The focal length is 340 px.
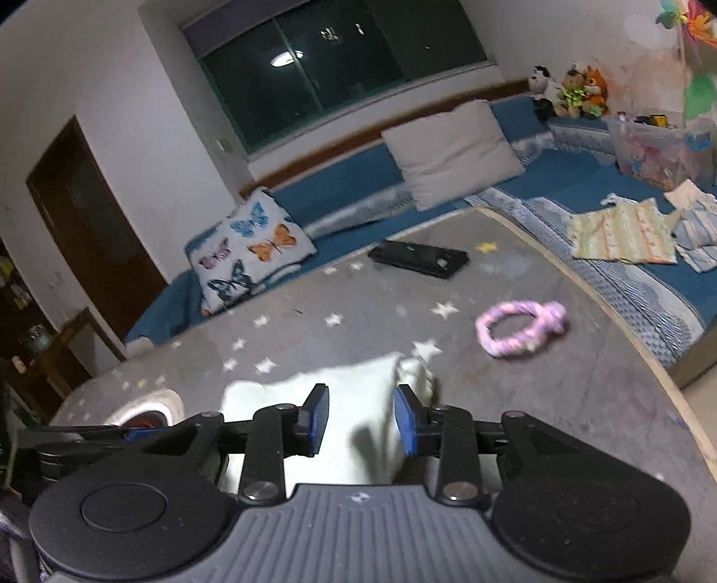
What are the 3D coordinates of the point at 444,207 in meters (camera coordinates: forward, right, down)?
(1.530, 0.402, -0.399)

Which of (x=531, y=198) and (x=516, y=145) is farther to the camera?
(x=516, y=145)

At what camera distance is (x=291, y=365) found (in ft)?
1.157

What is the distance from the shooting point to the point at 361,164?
1.706m

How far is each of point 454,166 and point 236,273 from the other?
1185mm

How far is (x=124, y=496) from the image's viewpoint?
0.140 feet

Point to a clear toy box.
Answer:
[661, 150]

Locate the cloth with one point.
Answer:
(356,386)

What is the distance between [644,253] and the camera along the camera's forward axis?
2.014 feet

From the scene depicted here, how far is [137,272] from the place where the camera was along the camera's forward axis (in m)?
2.197

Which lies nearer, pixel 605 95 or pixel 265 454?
pixel 265 454

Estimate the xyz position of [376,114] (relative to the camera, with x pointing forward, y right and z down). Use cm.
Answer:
(217.6, 12.4, -126.6)

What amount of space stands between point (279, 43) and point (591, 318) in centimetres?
278.6

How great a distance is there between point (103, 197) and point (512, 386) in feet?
9.156

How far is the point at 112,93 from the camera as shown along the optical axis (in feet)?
4.946

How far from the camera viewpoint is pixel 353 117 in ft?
7.192

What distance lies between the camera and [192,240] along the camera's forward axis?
76.31 inches

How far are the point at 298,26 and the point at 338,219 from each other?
171.0 centimetres

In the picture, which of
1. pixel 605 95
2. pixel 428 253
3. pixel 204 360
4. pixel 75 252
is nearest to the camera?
pixel 428 253
